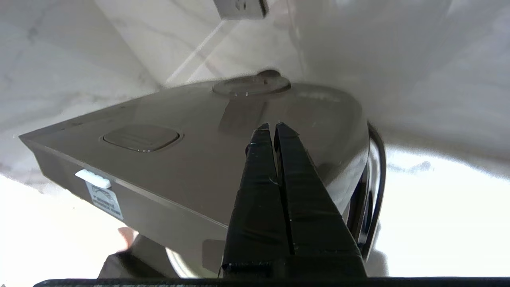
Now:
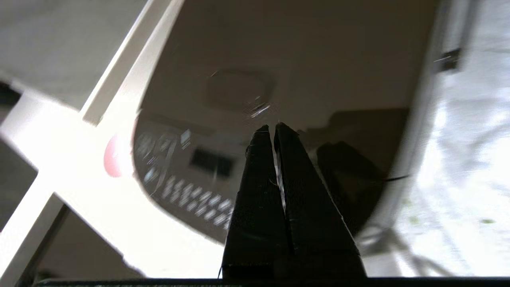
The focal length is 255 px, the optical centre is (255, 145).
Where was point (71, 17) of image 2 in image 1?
[67, 114]
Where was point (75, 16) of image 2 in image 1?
[71, 113]
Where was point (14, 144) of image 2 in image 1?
out of view
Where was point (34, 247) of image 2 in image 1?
out of view
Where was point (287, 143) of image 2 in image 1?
on the gripper
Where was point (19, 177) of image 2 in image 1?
out of view
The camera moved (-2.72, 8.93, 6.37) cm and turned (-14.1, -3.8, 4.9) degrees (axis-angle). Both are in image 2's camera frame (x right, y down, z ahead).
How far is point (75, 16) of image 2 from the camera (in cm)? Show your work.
Match in image 1: (71, 113)
Lens distortion: small
Without the rotation = (71, 113) rotated by (14.1, 3.8, -4.9) degrees = (82, 65)
Disparity in y = 65 − 16 = 49 px
Pixels from centre = 65 − 145 = -80 px
Depth = (focal length × move down − pixels from centre × move ahead) ÷ disparity = (255 × 8.93 − (-80) × 6.37) ÷ 49 = (2277.15 − (-509.6)) ÷ 49 = 2786.75 ÷ 49 = 56.9 cm
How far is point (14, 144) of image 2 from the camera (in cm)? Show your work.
Match in image 1: out of view, so can't triangulate
Depth by eye ≈ 76.1 cm
